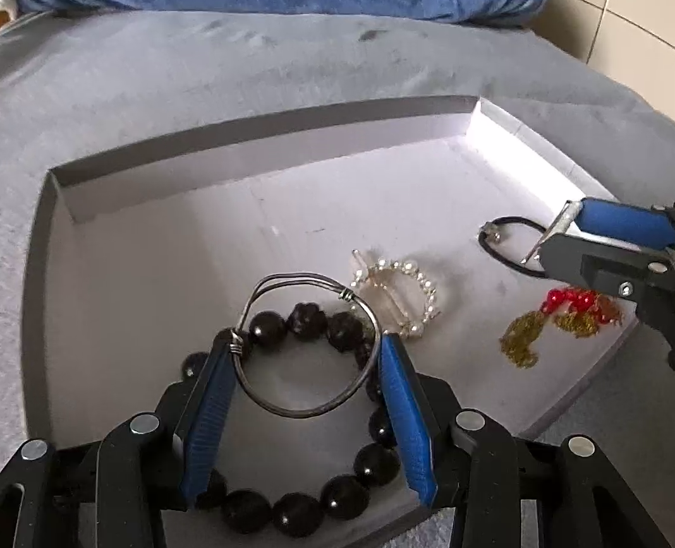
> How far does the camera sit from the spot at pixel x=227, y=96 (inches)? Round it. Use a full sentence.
The distance from the camera to the spot at pixel x=227, y=96 is 12 inches.
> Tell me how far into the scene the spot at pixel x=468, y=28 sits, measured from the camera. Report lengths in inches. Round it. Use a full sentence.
From where the picture was taken, the spot at pixel x=468, y=28 is about 28 inches away.
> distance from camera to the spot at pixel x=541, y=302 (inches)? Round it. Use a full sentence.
The range from the camera to the spot at pixel x=541, y=302 is 7 inches.
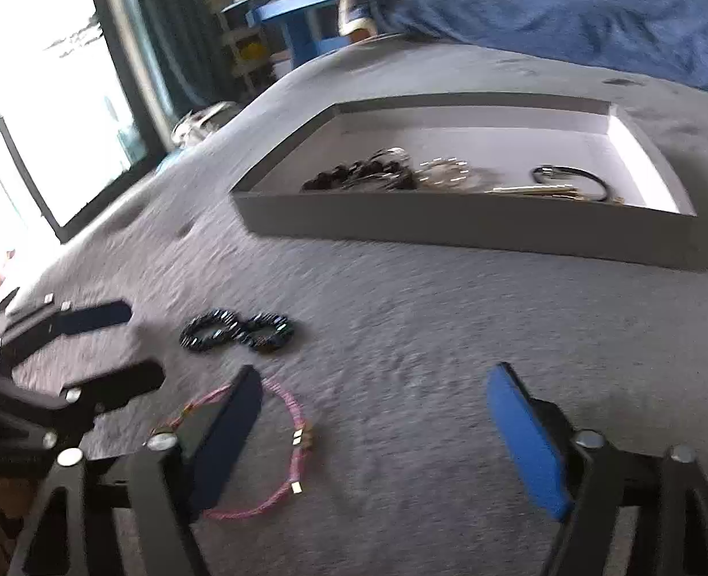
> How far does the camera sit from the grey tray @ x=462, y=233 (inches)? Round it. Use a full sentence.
The distance from the camera to the grey tray @ x=462, y=233 is 7 inches.
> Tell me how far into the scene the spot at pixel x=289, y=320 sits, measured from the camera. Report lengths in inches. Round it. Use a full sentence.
From where the picture was taken, the spot at pixel x=289, y=320 is about 7 inches away.
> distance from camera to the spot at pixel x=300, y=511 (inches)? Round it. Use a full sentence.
The range from the camera to the spot at pixel x=300, y=511 is 4 inches.
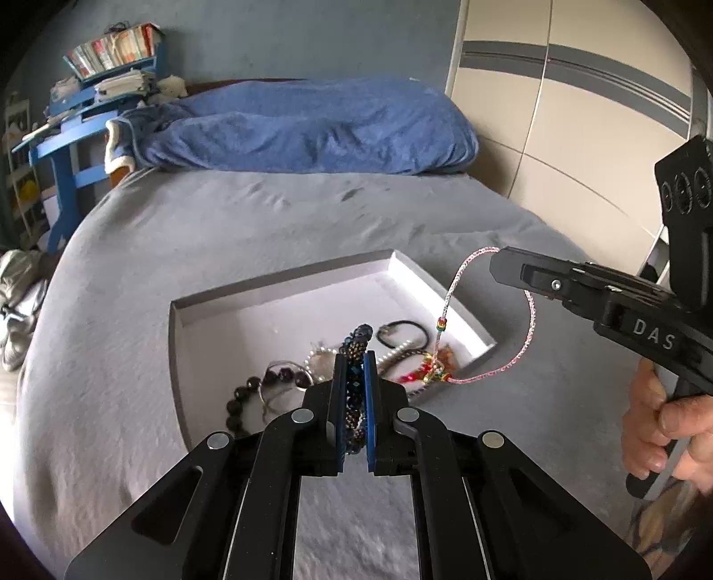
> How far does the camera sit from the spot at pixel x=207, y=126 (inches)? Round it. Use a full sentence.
The distance from the camera to the spot at pixel x=207, y=126 is 27 inches.
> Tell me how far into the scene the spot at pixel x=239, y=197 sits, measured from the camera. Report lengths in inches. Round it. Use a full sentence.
From where the picture was taken, the spot at pixel x=239, y=197 is about 22 inches away.
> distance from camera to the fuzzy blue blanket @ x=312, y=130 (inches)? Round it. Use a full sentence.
The range from the camera to the fuzzy blue blanket @ x=312, y=130 is 31 inches.
